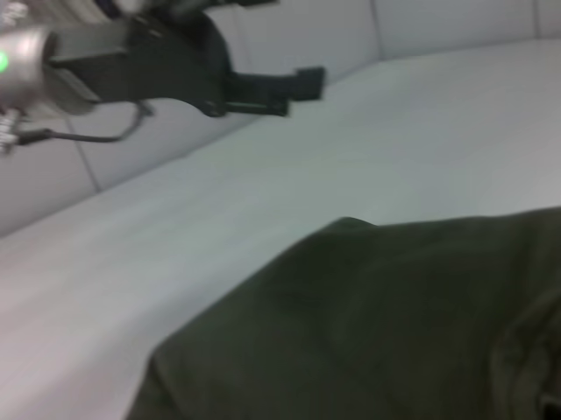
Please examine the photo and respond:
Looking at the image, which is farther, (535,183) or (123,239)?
(123,239)

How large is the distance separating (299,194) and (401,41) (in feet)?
2.572

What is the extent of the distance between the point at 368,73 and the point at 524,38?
32.6 centimetres

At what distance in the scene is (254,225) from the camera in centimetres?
56.7

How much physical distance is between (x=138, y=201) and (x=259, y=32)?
502mm

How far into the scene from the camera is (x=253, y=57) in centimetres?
111.3

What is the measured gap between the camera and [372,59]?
1326mm

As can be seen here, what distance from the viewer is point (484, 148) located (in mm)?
580

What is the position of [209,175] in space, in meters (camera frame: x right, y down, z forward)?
(-0.117, -0.057, 0.812)

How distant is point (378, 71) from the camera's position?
1200 mm

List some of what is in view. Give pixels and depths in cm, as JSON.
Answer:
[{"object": "shirt", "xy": [368, 323], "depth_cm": 33.3}]

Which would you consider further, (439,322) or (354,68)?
(354,68)

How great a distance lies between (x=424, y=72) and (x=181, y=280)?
0.739 meters

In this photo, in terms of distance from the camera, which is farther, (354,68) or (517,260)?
(354,68)

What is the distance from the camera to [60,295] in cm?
55.8

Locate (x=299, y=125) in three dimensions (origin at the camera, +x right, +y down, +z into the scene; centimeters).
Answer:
(2.4, -15.5, 94.0)

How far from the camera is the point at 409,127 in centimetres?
73.3

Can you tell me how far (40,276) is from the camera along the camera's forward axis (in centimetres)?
62.4
